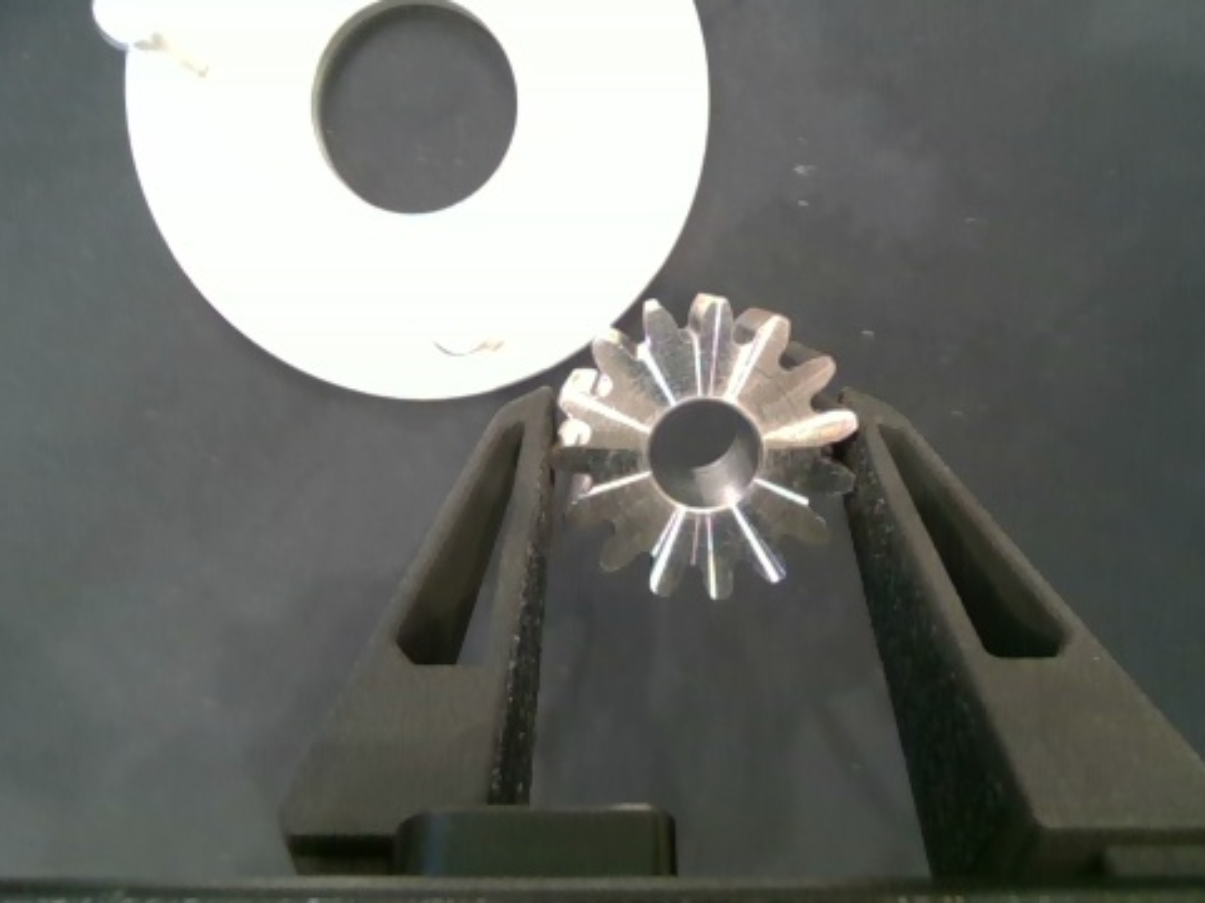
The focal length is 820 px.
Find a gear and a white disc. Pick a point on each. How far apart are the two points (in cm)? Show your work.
Gear: at (704, 512), depth ≈ 11.2 cm
White disc: at (420, 304), depth ≈ 20.2 cm
Gap across the image ≈ 7.6 cm
Depth gap = 20.2 - 11.2 = 9.0 cm
Distance = √(gap across the image² + depth gap²) = √(7.6² + 9.0²) = 11.8 cm
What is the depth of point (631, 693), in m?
0.218
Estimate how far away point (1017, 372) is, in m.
0.203
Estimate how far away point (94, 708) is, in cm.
22.5
